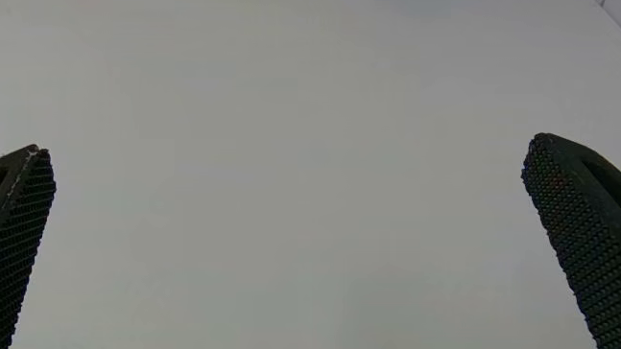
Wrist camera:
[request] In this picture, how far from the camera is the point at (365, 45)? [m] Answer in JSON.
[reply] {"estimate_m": 0.406}
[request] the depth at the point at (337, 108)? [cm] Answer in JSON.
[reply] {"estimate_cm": 35.5}
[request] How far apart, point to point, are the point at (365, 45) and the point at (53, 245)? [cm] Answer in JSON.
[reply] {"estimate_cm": 23.3}
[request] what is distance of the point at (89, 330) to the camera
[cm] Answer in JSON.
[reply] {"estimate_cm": 23.8}
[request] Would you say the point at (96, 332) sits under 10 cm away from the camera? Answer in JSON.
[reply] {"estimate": false}
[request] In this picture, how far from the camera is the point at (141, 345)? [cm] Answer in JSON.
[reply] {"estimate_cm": 23.4}
